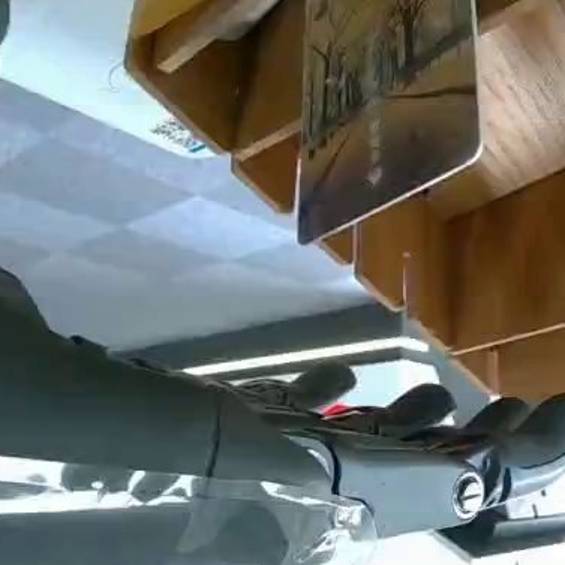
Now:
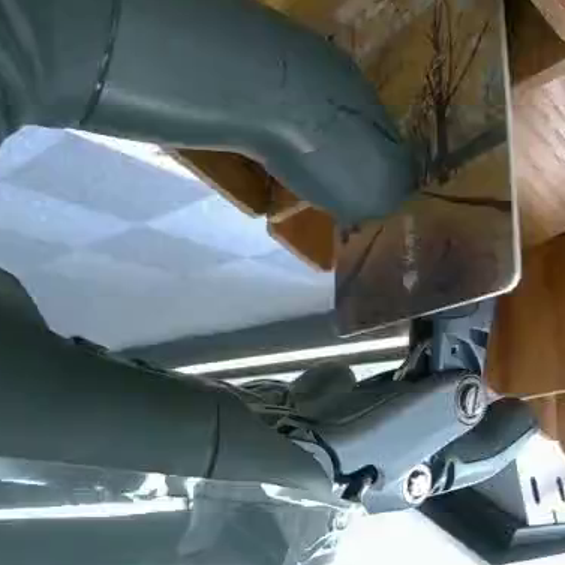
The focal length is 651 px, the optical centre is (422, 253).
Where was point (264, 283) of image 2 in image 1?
[244, 287]
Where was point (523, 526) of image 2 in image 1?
[505, 520]
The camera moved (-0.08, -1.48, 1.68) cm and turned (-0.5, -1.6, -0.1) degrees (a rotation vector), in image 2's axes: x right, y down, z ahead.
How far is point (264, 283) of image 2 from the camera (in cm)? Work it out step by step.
In image 1: (244, 287)
Lens distortion: small
Corrected for the turn = (244, 287) rotated by (0.5, 1.6, 0.1) degrees = (263, 281)
Disparity in y = 281 - 283 = -2 px, too small to triangulate
Estimated depth ≈ 319.0 cm
